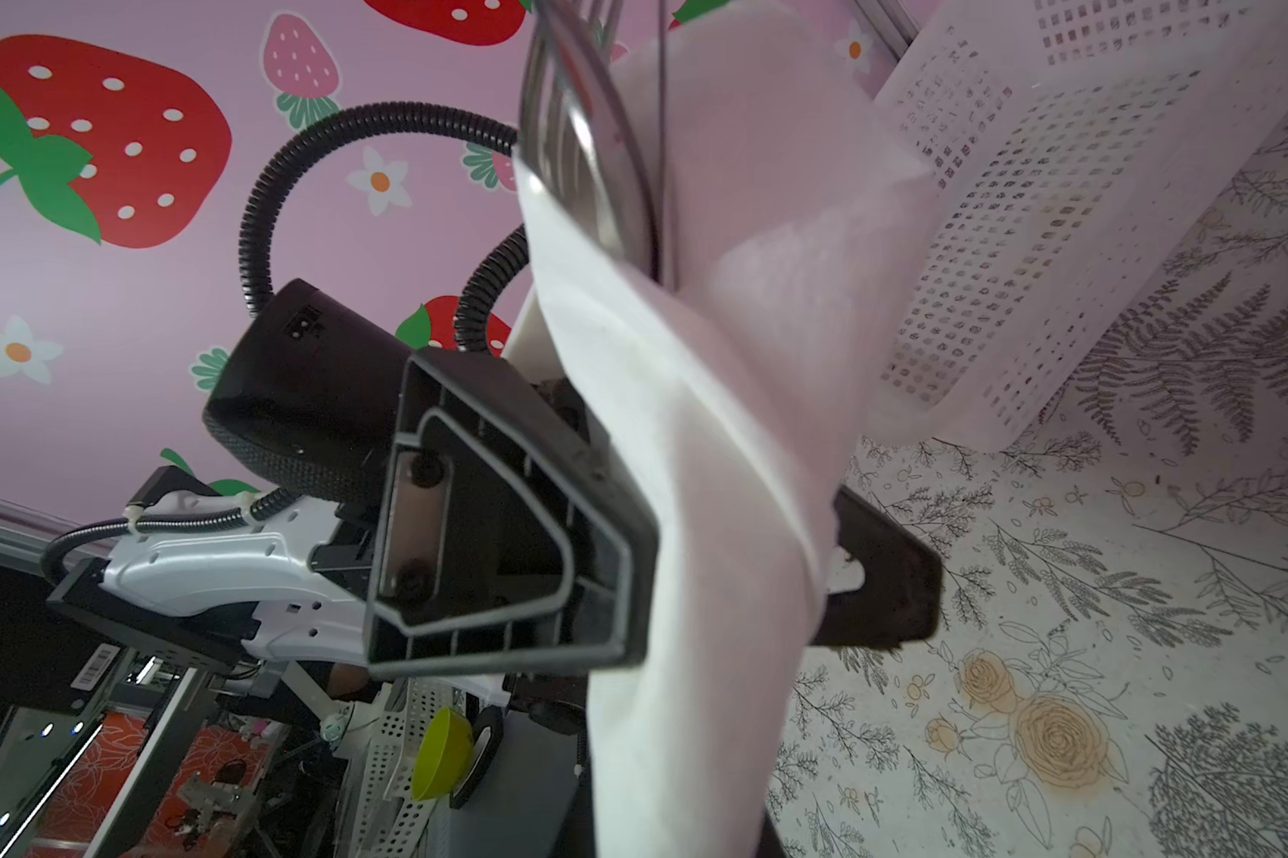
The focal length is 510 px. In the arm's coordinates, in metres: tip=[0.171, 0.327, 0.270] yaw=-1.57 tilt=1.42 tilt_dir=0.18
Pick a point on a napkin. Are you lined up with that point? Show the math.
Napkin: pixel (707, 351)
Where the gripper would land if lowered straight down: (661, 726)
Gap right in the picture ≈ 0.056 m
Gap up in the picture ≈ 0.010 m
Picture right, in the arm's axes = (cos(yaw), sin(yaw)) = (cos(-1.57), sin(-1.57)) = (0.001, -1.000)
Picture up, in the arm's axes = (-sin(yaw), cos(yaw)) = (1.000, 0.001)
Move = gap right × picture right + gap up × picture up = 0.056 × (0.001, -1.000) + 0.010 × (1.000, 0.001) = (0.010, -0.056) m
Target = tip + move = (0.171, 0.327) + (0.010, -0.056) = (0.181, 0.271) m
Distance to move = √(0.010² + (-0.056)²) = 0.057 m
Lined up (within 0.02 m)? 0.057 ≥ 0.02, so no
